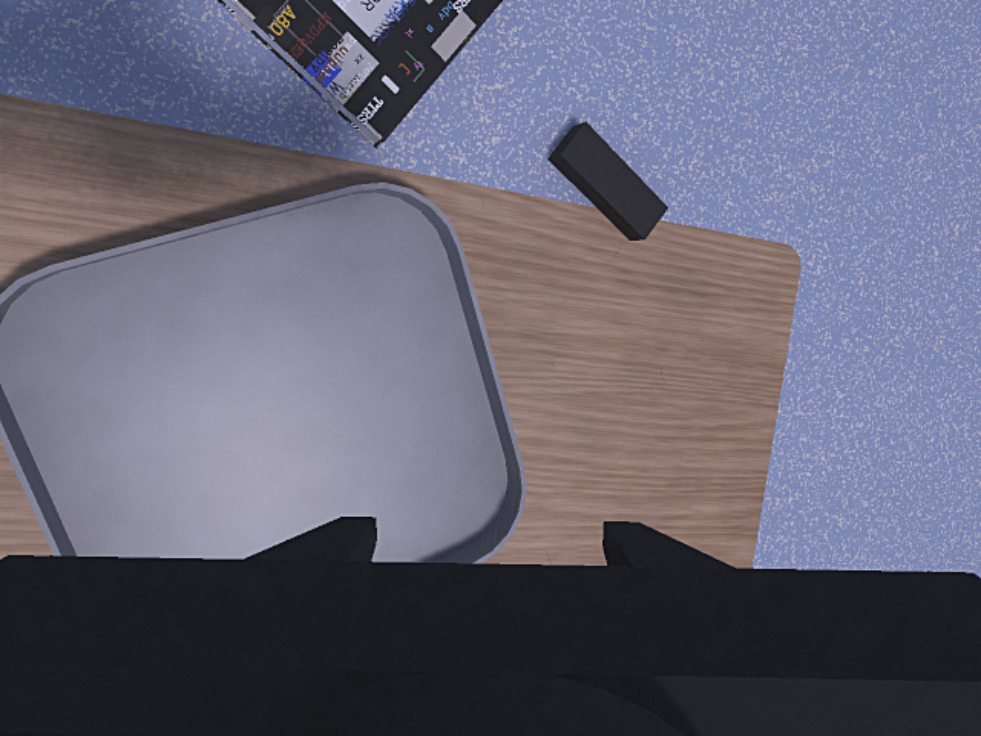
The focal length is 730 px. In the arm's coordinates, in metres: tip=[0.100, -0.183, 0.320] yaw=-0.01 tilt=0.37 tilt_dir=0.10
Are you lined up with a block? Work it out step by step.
Block: pixel (607, 183)
Going straight down, the gripper lands at: (309, 361)
Error right in the picture ≈ 0.163 m
Error up in the picture ≈ 0.099 m
Picture right, in the arm's axes = (cos(yaw), sin(yaw)) = (cos(-0.01), sin(-0.01)) = (1.000, -0.010)
Picture up, in the arm's axes = (-sin(yaw), cos(yaw)) = (0.010, 1.000)
Move = error right × picture right + error up × picture up = 0.163 × (1.000, -0.010) + 0.099 × (0.010, 1.000) = (0.164, 0.097) m
New position = tip + move = (0.100, -0.183) + (0.164, 0.097) = (0.264, -0.086) m
Distance to move = √(0.164² + 0.097²) = 0.191 m
Lined up (within 0.02 m)? 0.191 ≥ 0.02, so no
